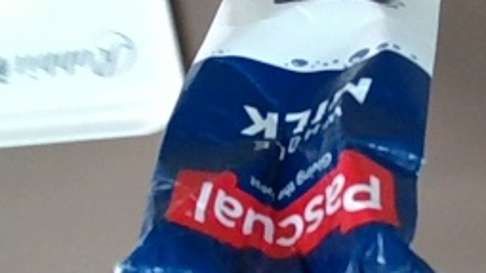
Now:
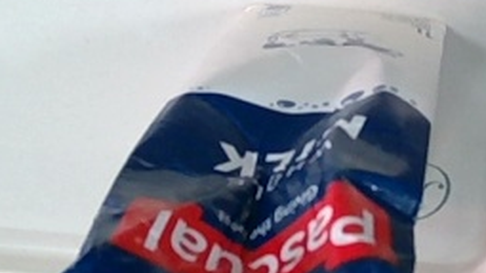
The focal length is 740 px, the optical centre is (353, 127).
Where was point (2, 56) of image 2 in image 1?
out of view
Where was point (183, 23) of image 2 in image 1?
out of view
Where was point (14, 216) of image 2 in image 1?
out of view
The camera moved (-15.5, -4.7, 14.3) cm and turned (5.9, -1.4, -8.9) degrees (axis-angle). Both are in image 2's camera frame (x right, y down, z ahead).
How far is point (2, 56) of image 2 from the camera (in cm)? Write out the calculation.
Match in image 1: out of view, so can't triangulate
Depth ~ 29.9 cm
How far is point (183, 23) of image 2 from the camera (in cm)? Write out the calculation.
Match in image 1: out of view, so can't triangulate
Depth ~ 28.6 cm
